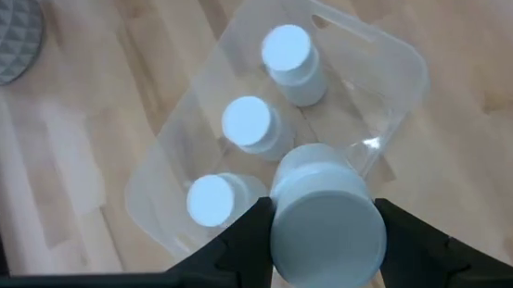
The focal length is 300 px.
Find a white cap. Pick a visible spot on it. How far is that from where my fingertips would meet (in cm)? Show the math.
Where the fingertips would meet: pixel (324, 212), depth ≈ 11.0 cm
White cap: pixel (212, 194), depth ≈ 21.1 cm
Forward = object depth − fingertip depth = 21.1 − 11.0 = 10.1 cm
Right of the fingertips ≈ -6.9 cm
Down from the fingertips ≈ 0.6 cm
Total distance = √(forward² + right² + down²) = √(10.1² + (-6.9)² + 0.6²) = 12.2 cm
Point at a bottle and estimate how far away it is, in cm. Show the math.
Position in the image: (288, 50)
Opposite edges: (272, 78), (318, 53)
Apparent size = √((318 − 272)² + (78 − 53)²) = 52 px
Physical size ≈ 3.9 cm
Depth = focal length × physical size ÷ apparent size = 300 × 3.9 ÷ 52 = 22.5 cm
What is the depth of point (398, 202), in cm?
25.9
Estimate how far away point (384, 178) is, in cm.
26.4
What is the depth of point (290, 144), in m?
0.27
